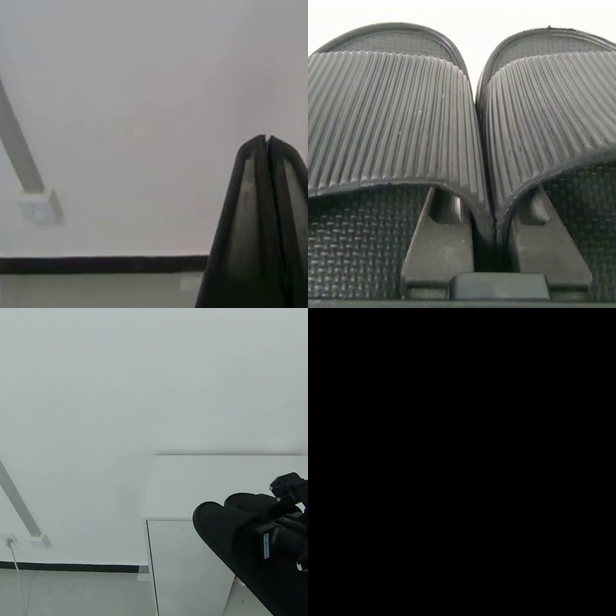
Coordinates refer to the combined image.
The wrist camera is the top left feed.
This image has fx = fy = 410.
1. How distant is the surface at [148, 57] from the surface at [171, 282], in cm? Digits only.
58.1
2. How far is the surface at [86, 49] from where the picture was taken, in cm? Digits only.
65.0
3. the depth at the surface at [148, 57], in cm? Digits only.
64.4
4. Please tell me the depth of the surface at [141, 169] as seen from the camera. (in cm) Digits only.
80.4
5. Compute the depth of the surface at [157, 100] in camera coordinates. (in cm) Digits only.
69.3
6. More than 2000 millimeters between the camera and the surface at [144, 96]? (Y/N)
N
